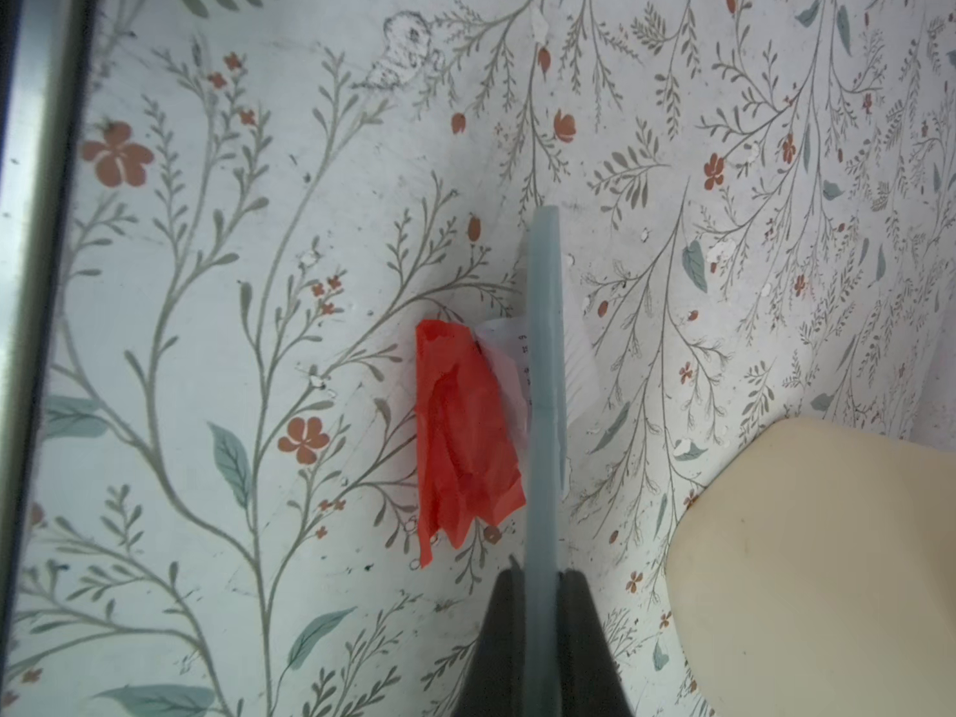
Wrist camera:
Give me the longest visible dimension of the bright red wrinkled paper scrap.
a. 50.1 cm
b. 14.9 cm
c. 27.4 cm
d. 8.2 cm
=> d
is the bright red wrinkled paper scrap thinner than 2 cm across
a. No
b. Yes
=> a
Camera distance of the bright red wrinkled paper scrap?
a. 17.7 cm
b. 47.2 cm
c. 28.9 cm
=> a
